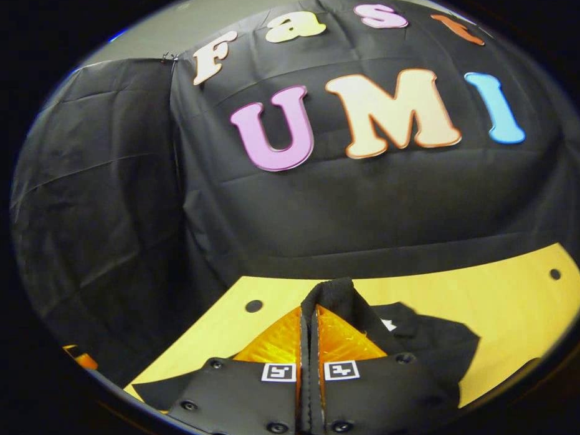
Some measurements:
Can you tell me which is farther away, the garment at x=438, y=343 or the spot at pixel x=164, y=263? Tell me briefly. the spot at pixel x=164, y=263
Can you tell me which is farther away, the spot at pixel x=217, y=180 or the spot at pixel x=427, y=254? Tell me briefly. the spot at pixel x=217, y=180
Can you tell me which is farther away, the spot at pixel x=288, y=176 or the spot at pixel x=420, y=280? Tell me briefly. the spot at pixel x=288, y=176
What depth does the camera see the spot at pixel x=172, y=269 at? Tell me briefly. Roughly 0.814 metres.
